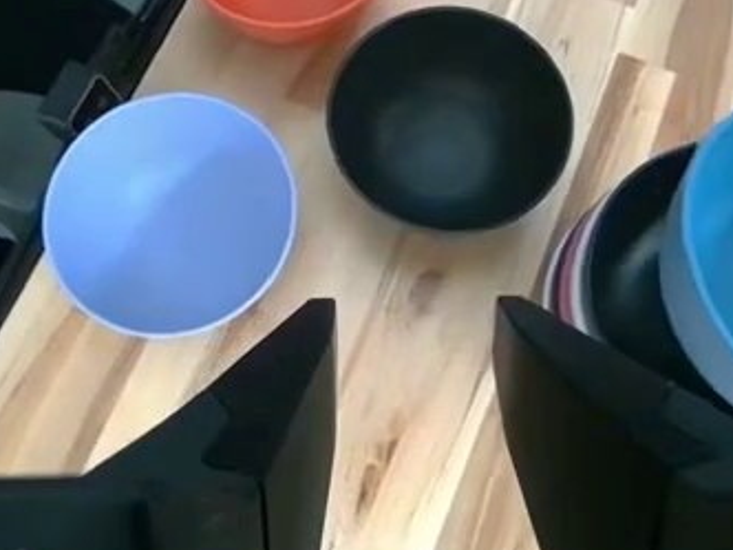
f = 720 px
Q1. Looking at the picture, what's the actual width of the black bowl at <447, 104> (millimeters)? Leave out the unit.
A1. 149

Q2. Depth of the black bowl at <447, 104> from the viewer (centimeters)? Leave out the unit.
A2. 48.9

